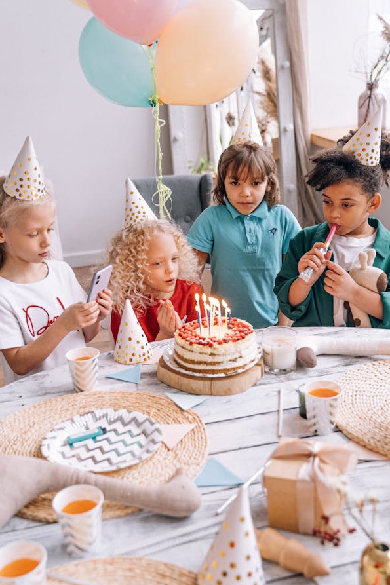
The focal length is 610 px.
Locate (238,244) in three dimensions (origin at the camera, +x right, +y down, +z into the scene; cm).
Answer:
(17, -19, 240)

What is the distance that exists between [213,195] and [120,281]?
2.34 ft

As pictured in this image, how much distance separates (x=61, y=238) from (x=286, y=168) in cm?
180

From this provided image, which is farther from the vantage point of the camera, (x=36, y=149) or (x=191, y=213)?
(x=36, y=149)

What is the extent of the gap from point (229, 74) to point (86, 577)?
1.76 meters

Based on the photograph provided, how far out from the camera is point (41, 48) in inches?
170

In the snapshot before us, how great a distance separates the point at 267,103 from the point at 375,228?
8.89 ft

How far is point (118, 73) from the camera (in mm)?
2370

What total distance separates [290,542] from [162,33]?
1.78m

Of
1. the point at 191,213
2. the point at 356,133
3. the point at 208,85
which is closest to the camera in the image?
the point at 356,133

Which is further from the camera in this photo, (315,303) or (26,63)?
(26,63)

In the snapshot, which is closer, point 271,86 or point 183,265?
point 183,265

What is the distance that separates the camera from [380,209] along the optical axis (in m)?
3.89

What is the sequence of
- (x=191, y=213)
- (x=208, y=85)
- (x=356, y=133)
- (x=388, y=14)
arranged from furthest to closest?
(x=388, y=14)
(x=191, y=213)
(x=208, y=85)
(x=356, y=133)

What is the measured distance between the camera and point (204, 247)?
242 centimetres

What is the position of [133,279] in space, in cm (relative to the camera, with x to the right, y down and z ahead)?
(-20, -4, 193)

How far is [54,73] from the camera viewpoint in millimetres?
4385

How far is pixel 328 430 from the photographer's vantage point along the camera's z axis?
3.90 feet

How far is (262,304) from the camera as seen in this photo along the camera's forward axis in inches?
97.4

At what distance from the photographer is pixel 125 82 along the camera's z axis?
2.38 m

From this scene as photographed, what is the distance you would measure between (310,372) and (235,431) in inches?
12.8

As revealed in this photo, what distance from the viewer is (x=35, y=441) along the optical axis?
1213 millimetres

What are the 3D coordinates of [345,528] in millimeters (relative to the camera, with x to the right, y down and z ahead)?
(229, 359, 913)
